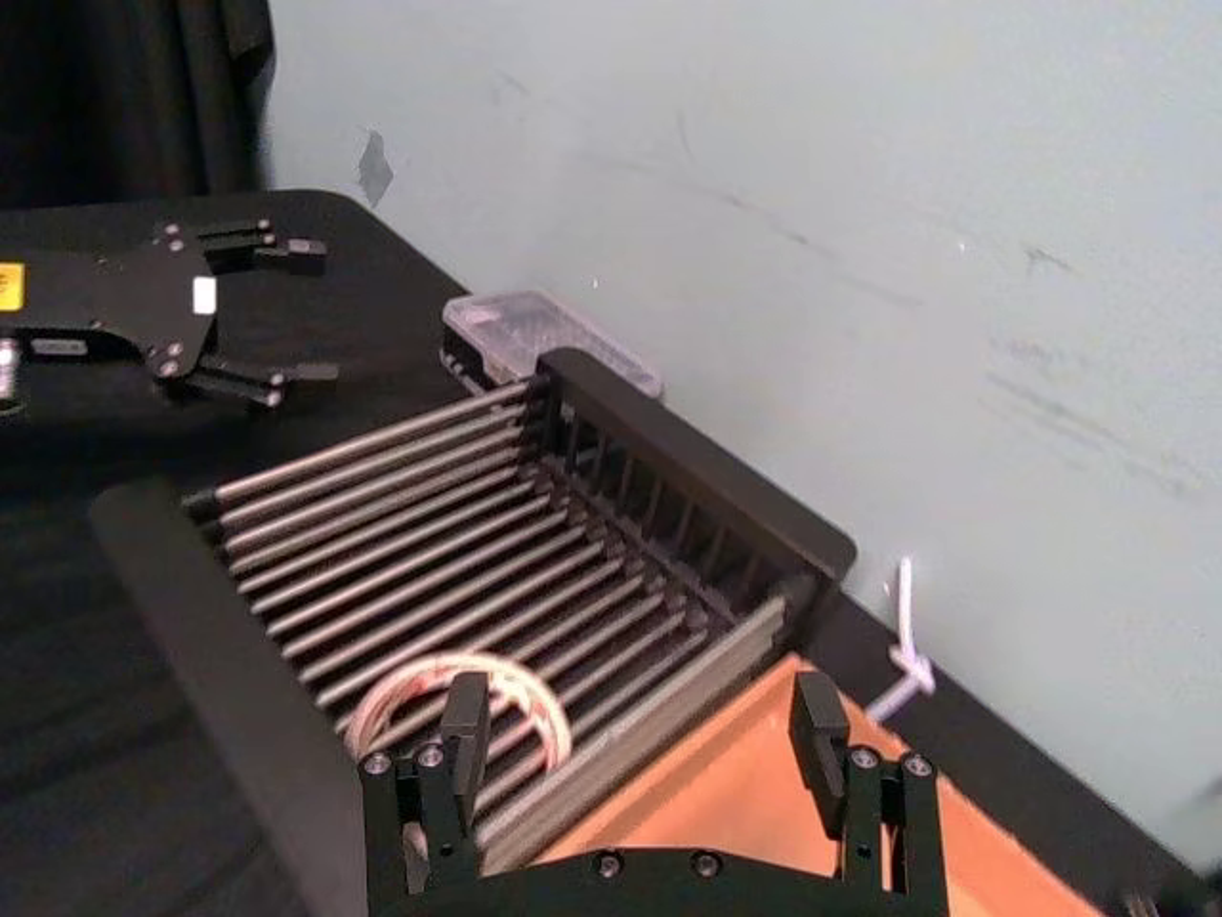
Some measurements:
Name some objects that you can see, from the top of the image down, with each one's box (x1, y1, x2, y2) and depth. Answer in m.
clear plastic box: [443, 290, 663, 399], 0.547 m
black dish rack: [94, 350, 855, 917], 0.450 m
white cable tie: [865, 556, 936, 722], 0.403 m
tape roll: [346, 651, 573, 770], 0.343 m

